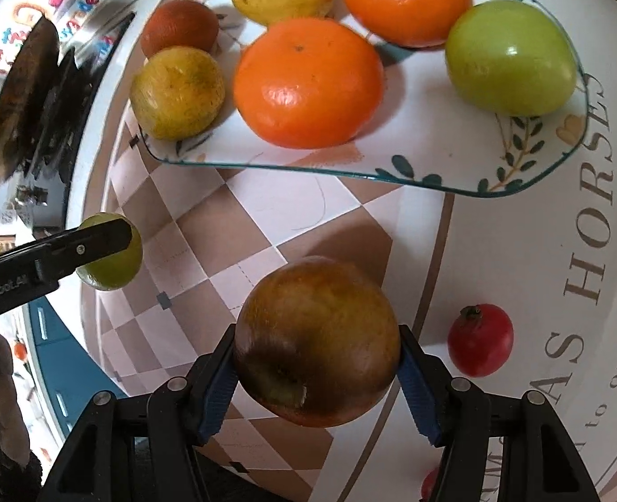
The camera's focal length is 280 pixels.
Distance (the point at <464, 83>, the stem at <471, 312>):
0.093 meters.
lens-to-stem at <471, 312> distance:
0.098 meters.
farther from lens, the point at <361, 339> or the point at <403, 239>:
The point at <403, 239>.
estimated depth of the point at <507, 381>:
0.105 meters.
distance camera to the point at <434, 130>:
0.109 meters.
